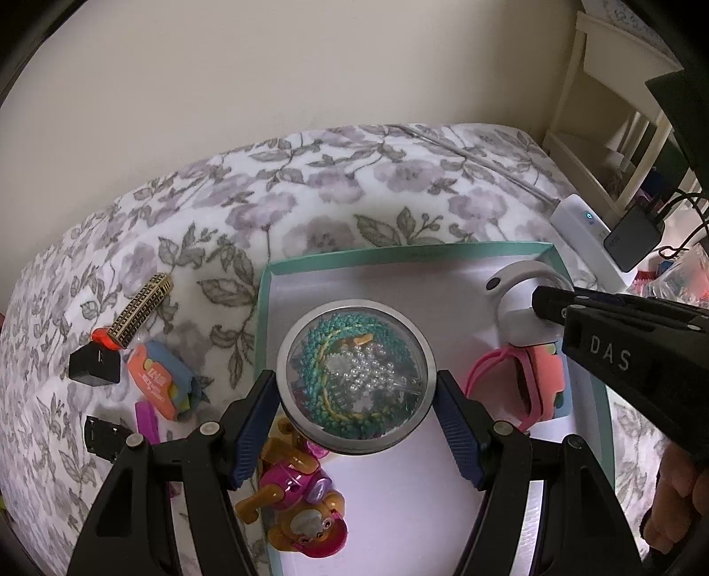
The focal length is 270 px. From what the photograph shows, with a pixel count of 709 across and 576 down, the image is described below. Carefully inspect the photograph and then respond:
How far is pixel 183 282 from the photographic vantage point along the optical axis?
0.712 feet

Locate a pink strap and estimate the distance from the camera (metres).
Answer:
[484,367], 0.149 metres

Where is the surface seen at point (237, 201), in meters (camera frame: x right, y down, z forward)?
(-0.124, -0.110, 0.259)

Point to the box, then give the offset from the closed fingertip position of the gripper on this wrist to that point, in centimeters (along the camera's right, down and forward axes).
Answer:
[262, 311], offset (-5.9, -3.0, 3.9)

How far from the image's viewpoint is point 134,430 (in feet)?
0.513

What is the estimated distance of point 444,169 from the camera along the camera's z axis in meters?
0.266

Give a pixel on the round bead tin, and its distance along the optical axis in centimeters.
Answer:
[354,376], 11.1 centimeters

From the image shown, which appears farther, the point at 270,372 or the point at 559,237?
the point at 559,237

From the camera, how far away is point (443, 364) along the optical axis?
17.2 cm

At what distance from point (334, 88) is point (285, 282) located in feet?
0.951

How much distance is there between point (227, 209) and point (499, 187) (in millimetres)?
297

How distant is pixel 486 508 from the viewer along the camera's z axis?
43mm

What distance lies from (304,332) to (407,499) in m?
0.122

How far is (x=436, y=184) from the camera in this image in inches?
9.96

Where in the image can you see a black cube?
[95, 366]

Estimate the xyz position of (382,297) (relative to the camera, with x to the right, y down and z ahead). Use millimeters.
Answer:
(21, -5, 196)

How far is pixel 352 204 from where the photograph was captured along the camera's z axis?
0.803 ft

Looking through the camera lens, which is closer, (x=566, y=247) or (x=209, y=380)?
(x=209, y=380)

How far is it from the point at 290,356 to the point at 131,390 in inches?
7.47

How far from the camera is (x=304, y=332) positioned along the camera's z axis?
0.375 ft

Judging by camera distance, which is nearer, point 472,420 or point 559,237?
point 472,420

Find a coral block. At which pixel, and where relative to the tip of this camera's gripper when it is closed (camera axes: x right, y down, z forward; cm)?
(542,380), offset (12.1, 1.4, 0.8)

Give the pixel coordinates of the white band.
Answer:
[517, 288]
